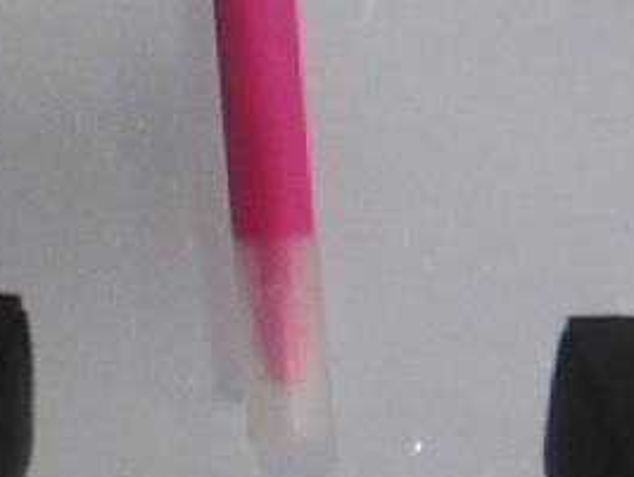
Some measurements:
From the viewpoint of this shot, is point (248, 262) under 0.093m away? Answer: no
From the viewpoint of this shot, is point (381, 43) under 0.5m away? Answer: yes
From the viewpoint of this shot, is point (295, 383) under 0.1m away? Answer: no
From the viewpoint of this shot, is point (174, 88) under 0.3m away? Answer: yes
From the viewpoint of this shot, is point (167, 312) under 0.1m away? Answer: no
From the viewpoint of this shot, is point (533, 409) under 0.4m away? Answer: yes
